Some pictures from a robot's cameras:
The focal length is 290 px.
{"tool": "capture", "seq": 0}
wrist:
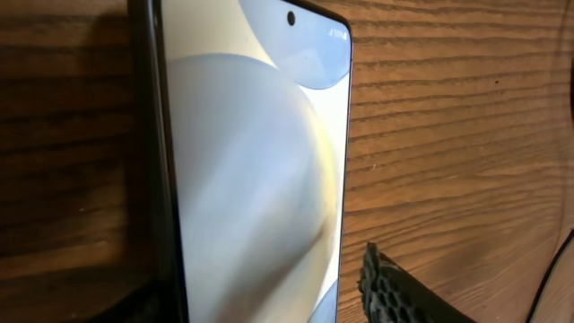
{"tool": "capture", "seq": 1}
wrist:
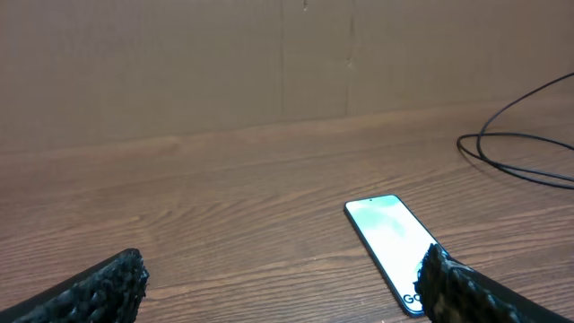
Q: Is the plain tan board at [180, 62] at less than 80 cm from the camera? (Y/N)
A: Y
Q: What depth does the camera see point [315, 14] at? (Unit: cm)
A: 54.9 cm
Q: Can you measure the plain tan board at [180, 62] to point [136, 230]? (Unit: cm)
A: 32.1 cm
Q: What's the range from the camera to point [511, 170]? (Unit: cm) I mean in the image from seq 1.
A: 44.8 cm
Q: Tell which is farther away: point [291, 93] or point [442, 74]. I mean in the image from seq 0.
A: point [442, 74]
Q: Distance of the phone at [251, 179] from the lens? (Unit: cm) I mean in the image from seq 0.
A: 8.2 cm
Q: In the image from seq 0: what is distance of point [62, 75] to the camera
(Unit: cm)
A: 6.9 cm
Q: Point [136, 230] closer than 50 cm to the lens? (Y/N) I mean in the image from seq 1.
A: Y
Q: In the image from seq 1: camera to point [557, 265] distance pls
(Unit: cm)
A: 29.4 cm
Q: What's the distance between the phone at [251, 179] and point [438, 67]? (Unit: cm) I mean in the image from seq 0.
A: 11.2 cm
